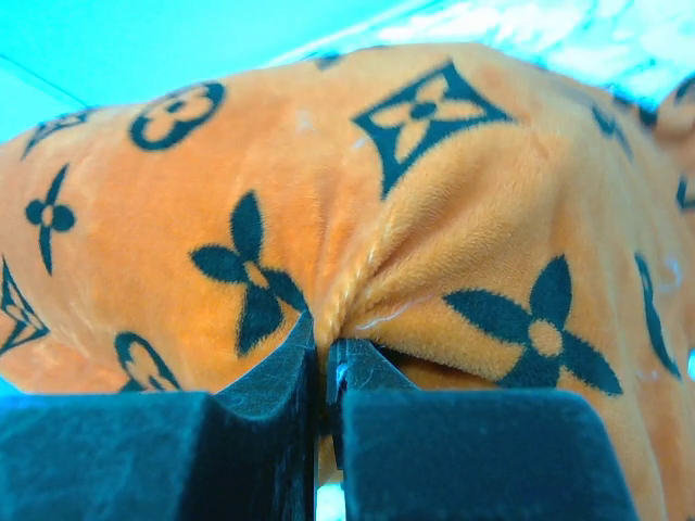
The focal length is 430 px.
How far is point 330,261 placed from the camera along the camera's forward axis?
128mm

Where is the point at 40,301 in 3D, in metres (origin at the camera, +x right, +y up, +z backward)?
(-0.157, -0.020, -0.215)

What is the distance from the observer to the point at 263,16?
0.657 metres

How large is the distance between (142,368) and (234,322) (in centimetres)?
7.4

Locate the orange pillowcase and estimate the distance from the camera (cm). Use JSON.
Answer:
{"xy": [325, 194], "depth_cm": 13.9}

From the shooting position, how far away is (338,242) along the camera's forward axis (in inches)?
5.08

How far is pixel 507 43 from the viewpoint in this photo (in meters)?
0.499

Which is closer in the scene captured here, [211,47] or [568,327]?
[568,327]

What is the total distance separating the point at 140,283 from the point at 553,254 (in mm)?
147

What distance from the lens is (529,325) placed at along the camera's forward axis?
123mm

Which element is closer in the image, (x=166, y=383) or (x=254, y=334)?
(x=254, y=334)

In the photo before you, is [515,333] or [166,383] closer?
[515,333]

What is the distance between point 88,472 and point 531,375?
0.114 m

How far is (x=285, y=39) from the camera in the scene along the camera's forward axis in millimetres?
695

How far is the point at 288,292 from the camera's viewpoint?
13.8cm

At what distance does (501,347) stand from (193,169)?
12.6cm

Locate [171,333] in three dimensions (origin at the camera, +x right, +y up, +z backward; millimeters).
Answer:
(-66, -26, -157)

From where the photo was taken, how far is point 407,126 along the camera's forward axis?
0.464 feet
